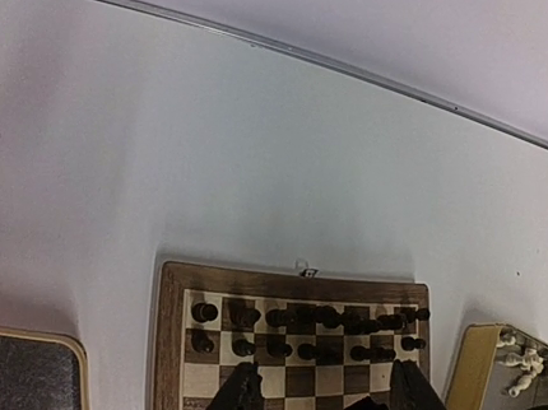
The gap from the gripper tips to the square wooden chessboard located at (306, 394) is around 31 cm.
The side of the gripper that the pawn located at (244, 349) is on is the left.
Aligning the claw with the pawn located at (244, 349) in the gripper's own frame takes 7 cm left and 20 cm down.
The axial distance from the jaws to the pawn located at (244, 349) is 17 cm.
